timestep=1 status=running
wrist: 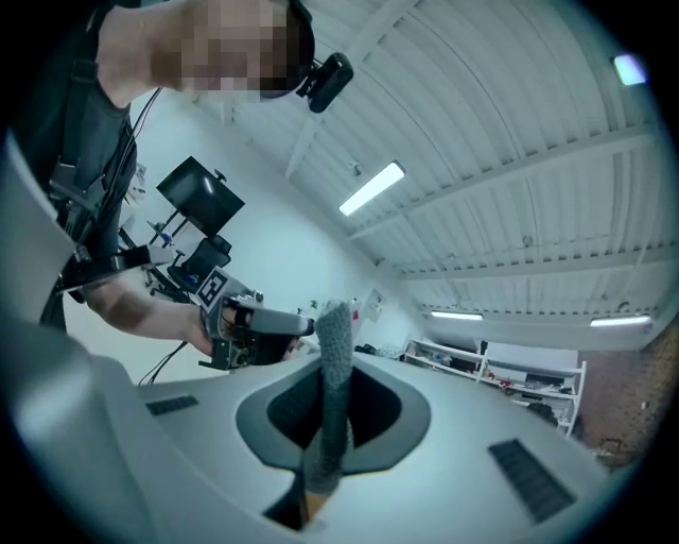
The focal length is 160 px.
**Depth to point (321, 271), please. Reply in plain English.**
2.99 meters.

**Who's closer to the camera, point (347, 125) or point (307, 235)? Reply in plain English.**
point (347, 125)

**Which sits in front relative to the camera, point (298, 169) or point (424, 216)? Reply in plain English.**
It looks like point (424, 216) is nearer.

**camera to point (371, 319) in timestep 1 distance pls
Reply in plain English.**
Roughly 3.40 meters.

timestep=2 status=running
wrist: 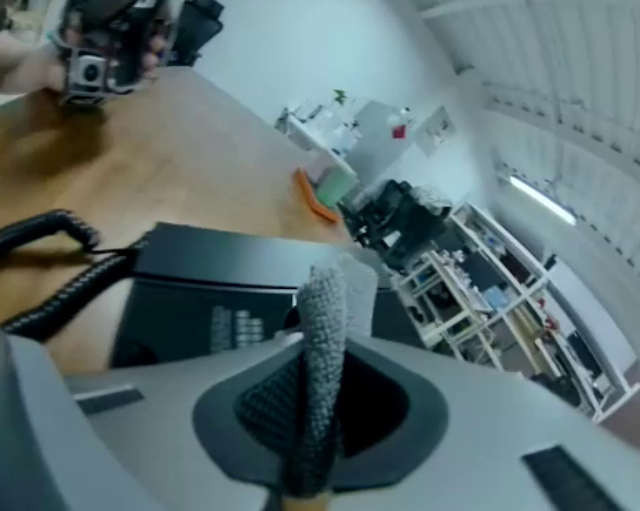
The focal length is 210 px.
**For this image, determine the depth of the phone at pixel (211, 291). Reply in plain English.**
Around 0.12 meters.

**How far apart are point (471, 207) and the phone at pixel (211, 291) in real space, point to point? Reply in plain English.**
Estimated: 4.69 meters.

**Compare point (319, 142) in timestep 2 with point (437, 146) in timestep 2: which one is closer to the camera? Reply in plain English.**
That would be point (319, 142) in timestep 2.

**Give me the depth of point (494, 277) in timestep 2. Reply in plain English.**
2.39 meters from the camera.

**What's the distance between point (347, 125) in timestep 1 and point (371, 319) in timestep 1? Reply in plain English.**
~3.44 meters

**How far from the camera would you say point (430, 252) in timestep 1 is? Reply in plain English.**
That's 2.49 meters.

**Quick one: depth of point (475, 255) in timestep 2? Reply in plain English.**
Approximately 2.80 meters.

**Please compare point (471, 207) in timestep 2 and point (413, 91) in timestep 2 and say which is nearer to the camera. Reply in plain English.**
Pretty sure it's point (413, 91) in timestep 2.

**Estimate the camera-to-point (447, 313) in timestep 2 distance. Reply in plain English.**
It's roughly 3.71 meters from the lens.

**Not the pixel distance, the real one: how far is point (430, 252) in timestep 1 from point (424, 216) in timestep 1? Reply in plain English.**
0.71 meters

